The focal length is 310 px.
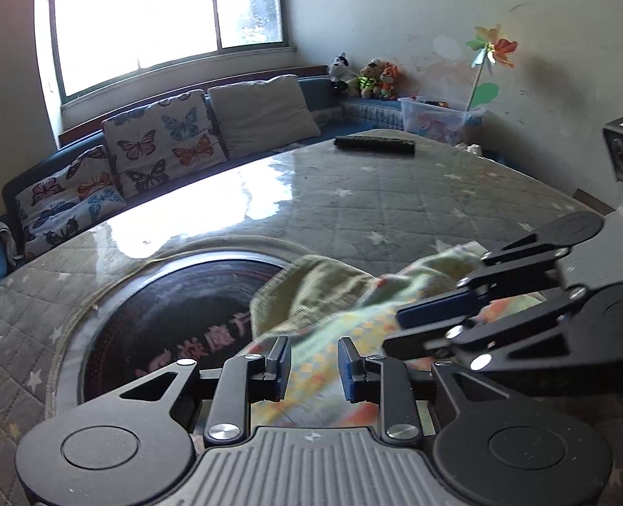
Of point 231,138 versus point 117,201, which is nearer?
point 117,201

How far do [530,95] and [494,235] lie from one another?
1.44m

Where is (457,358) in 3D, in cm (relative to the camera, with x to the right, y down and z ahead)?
(6.4, 4.6, 11.8)

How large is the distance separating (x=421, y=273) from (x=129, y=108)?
228.3 cm

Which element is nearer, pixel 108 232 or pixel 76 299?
pixel 76 299

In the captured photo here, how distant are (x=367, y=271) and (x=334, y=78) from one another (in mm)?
2177

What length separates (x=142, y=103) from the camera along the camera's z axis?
1756mm

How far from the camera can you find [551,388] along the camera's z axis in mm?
74

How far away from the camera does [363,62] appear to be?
1.92 metres

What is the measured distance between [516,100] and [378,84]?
37.43 inches

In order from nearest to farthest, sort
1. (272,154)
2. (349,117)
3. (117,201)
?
(117,201) → (272,154) → (349,117)

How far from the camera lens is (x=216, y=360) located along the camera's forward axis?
0.705 ft

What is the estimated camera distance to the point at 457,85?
1453 mm

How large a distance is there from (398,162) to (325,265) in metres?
0.34

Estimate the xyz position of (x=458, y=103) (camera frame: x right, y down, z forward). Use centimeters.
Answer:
(86.1, -89.5, 150.5)

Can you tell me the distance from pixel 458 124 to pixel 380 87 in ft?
2.41

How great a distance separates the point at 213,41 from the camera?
2.12m

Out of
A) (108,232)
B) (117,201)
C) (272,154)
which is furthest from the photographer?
(272,154)

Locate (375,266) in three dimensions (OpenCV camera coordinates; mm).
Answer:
(61, 13, 286)

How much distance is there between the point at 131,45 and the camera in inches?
68.38

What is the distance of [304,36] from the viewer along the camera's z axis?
88.90 inches

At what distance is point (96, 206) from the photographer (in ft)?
3.97

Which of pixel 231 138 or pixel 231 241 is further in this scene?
pixel 231 138
